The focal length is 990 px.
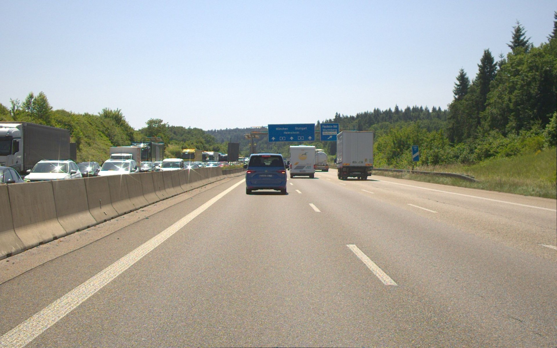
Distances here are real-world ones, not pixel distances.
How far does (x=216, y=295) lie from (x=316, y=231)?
10456mm

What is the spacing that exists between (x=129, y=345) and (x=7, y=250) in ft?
26.0

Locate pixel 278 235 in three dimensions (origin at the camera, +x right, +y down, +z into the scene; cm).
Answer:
(3, 130, 2001)

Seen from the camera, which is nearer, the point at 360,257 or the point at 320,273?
the point at 320,273

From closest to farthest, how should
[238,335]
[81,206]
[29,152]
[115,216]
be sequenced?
[238,335], [81,206], [115,216], [29,152]

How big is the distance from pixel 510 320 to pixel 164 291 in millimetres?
4039

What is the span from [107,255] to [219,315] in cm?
641

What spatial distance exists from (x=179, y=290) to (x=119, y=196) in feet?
52.7

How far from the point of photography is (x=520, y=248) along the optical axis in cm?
1737

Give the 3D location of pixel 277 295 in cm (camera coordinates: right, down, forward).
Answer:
(1, 141, 1131)

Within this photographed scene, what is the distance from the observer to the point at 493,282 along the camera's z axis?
12513 mm

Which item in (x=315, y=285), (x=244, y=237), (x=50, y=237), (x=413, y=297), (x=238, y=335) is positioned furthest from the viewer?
(x=244, y=237)

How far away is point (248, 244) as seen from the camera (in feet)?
58.5

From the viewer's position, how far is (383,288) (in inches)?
467

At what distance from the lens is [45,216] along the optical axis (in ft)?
61.4

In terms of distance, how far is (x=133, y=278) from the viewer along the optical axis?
12.8 metres

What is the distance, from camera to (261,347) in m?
7.99

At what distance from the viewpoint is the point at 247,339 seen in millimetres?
8502

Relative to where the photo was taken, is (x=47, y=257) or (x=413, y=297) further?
(x=47, y=257)

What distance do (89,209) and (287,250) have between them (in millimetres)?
7573

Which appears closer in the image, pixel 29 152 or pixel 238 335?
pixel 238 335

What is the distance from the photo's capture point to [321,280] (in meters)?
12.6

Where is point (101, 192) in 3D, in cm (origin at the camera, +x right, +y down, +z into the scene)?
(-435, 54, 2460)
